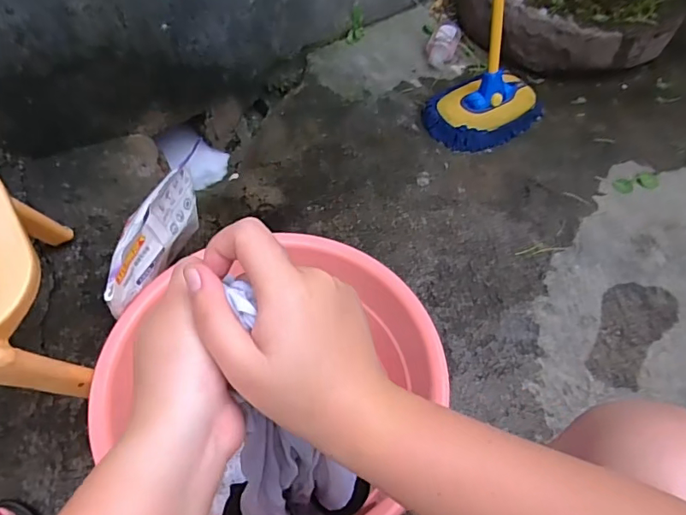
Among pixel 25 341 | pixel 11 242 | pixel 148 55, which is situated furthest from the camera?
pixel 148 55

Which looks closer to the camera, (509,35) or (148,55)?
(148,55)

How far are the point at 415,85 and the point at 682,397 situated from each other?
0.807 m

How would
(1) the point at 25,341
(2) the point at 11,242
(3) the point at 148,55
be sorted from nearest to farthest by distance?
(2) the point at 11,242
(1) the point at 25,341
(3) the point at 148,55

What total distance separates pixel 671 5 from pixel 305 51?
834mm

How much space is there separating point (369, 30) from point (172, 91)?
1.674ft

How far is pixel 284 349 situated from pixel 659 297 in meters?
0.858

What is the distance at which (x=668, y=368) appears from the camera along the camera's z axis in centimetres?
80.1

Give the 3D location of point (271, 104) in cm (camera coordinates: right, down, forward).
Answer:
(-16.6, -35.4, 115.5)

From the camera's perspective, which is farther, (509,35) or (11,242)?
(509,35)

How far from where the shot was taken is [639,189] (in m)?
0.995

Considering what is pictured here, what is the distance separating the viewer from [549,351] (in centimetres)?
81.0

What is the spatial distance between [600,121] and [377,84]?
1.644 ft

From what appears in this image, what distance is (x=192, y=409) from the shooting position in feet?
0.754

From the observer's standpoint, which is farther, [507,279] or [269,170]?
[269,170]

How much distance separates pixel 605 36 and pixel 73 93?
3.519 ft

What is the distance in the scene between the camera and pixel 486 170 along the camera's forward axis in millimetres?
1034

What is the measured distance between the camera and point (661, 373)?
2.614ft

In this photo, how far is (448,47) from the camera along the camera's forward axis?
1.170m

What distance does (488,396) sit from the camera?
77.2 cm

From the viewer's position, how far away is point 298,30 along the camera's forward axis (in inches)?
43.86

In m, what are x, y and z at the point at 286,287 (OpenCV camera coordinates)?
(-0.027, 0.014, 0.236)

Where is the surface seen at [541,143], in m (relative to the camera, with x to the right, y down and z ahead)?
(0.424, -0.245, 1.066)
